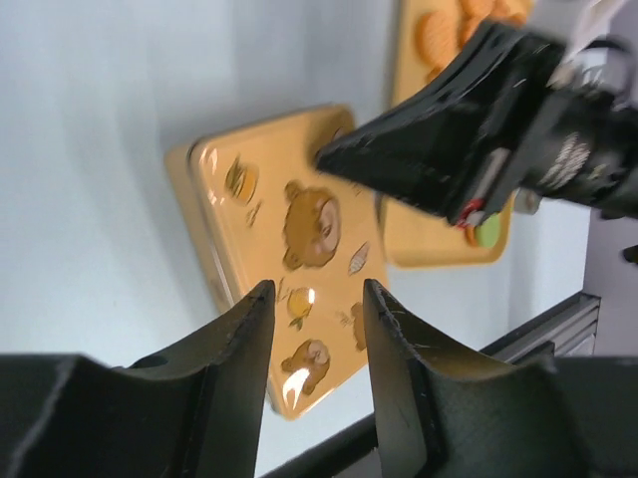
Depth to the spot at (482, 191), please.
(A) 0.205 m
(B) 0.094 m
A

ok so the spot at (506, 159) and the spot at (324, 340), which one is further away from the camera in this shot
(A) the spot at (324, 340)
(B) the spot at (506, 159)
A

The spot at (260, 453) and the spot at (324, 340): distance?
(A) 0.374 m
(B) 0.220 m
(C) 0.076 m
(D) 0.129 m
D

From the viewpoint of this shot, is the spot at (260, 453) under 0.2 m away?
(A) No
(B) Yes
A

Please tell me the depth of the spot at (147, 339) as seen from the camera.
(A) 0.044 m
(B) 0.246 m
(C) 0.078 m
(D) 0.139 m
B

Please compute the straight-line distance between the spot at (482, 191) and the spot at (328, 342).
(A) 0.139 m
(B) 0.078 m
(C) 0.440 m
(D) 0.248 m
A

distance the spot at (506, 159) and the spot at (147, 339)
(A) 0.153 m
(B) 0.234 m
(C) 0.099 m
B

0.3 m — is the spot at (171, 154) closer than that to the camera?
(A) Yes
(B) No
A

